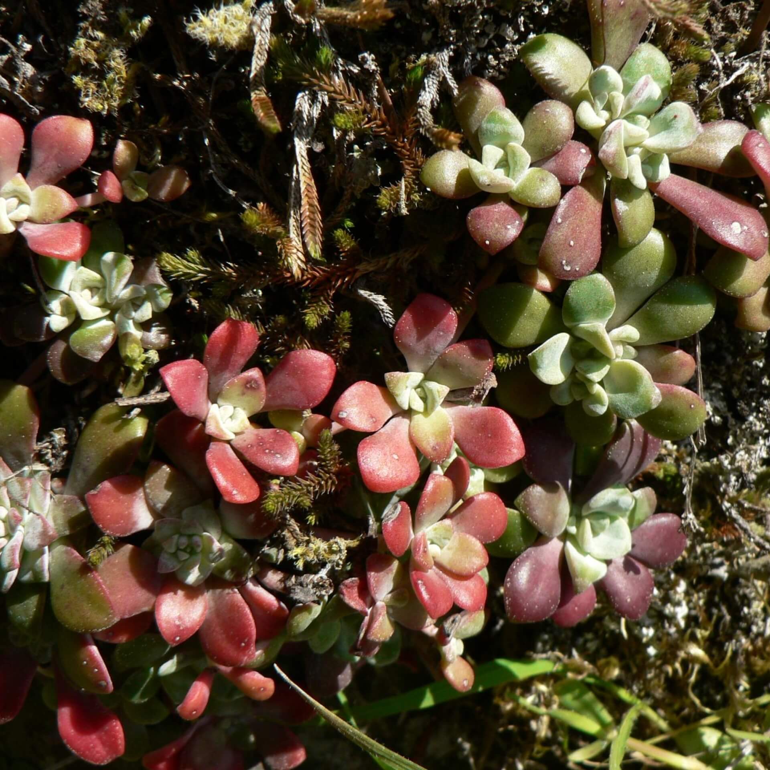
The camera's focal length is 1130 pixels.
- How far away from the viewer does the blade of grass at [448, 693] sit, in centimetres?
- Approx. 23.6 centimetres
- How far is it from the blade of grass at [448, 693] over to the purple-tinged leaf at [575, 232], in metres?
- Approx. 0.101 metres
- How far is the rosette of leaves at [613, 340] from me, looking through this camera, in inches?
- Approx. 8.0 inches
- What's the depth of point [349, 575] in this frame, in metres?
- Approx. 0.208 metres
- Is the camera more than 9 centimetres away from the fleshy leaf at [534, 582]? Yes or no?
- Yes
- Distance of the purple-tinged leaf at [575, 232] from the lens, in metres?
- Approx. 0.195 metres
